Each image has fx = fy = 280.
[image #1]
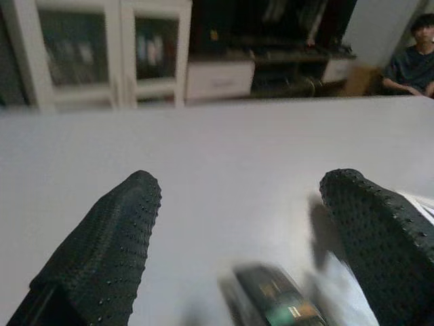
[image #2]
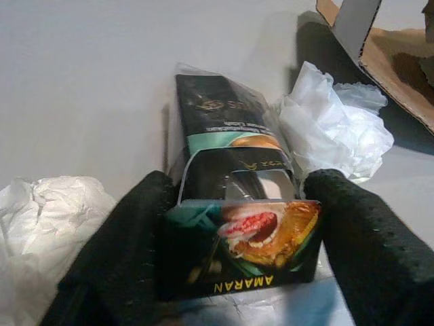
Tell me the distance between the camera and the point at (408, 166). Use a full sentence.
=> Relative to the camera, the point at (408, 166) sits at a depth of 147 mm.
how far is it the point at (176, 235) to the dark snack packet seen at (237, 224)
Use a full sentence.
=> The point at (176, 235) and the dark snack packet seen at (237, 224) sit about 17 mm from each other.
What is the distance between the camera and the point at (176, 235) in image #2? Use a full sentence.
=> The camera sees the point at (176, 235) in image #2 at a depth of 73 mm.
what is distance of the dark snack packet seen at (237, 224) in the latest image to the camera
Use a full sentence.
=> Looking through the camera, the dark snack packet seen at (237, 224) in the latest image is about 76 mm away.
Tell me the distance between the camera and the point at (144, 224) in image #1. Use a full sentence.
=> The point at (144, 224) in image #1 lies at roughly 86 mm from the camera.
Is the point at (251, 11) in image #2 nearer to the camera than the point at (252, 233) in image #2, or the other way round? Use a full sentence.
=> The nearer to the camera, of the point at (252, 233) in image #2 and the point at (251, 11) in image #2, is the point at (252, 233) in image #2.
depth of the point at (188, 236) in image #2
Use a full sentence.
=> The camera is separated from the point at (188, 236) in image #2 by 73 mm.
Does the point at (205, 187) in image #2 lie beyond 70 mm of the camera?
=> yes
